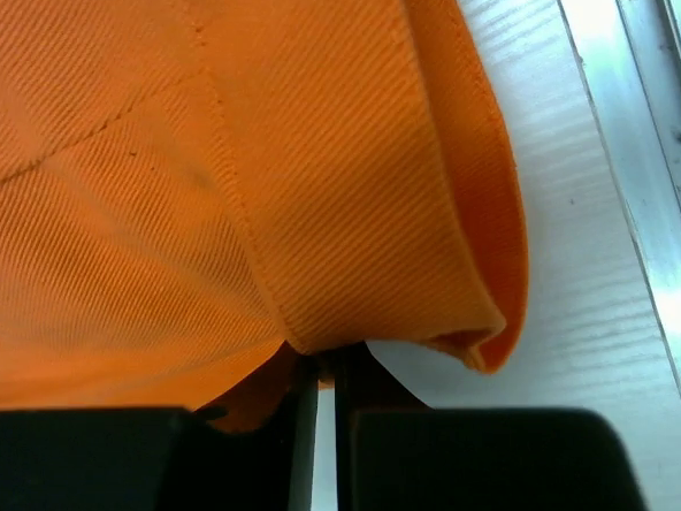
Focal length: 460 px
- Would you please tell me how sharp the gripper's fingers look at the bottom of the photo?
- The gripper's fingers look dark and rather blurry.
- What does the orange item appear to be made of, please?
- Woven fabric
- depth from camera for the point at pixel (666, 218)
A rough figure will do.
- 5 inches
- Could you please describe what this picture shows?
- A close-up of a dark two-fingered gripper pinching the edge of a piece of orange ribbed fabric with stitched seams, above a pale surface with a shiny strip at the right.
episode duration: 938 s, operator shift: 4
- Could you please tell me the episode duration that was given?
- The episode duration given is 938 s.
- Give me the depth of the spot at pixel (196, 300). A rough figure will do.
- 6 inches
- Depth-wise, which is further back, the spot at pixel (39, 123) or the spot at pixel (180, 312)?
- the spot at pixel (180, 312)
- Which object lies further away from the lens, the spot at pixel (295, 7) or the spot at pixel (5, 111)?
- the spot at pixel (5, 111)
